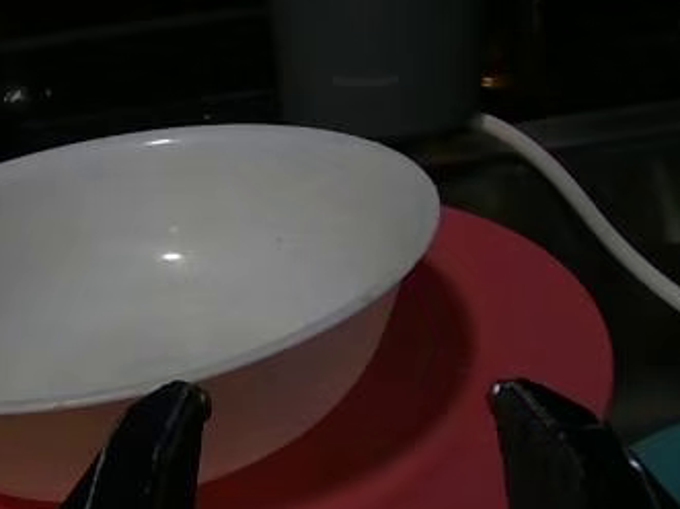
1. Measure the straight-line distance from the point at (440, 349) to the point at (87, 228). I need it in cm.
Roughly 11.8cm.
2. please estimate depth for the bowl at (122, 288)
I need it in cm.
Roughly 26.1cm.
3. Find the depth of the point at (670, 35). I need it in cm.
Roughly 57.5cm.
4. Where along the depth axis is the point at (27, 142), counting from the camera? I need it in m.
Roughly 0.489m.
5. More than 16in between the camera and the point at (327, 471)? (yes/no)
No.
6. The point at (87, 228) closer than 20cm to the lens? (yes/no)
No.
